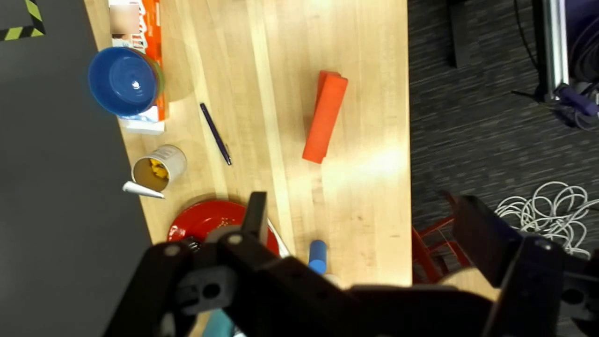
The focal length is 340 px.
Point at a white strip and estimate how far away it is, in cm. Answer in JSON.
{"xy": [141, 189], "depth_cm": 65.9}
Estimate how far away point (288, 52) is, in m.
0.66
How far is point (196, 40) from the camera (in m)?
0.66
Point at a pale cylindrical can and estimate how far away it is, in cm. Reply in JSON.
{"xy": [174, 160], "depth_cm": 69.5}
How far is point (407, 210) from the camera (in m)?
0.74
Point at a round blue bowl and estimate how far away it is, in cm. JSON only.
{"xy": [127, 81], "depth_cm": 65.2}
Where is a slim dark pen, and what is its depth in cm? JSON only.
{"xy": [215, 133], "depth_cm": 71.0}
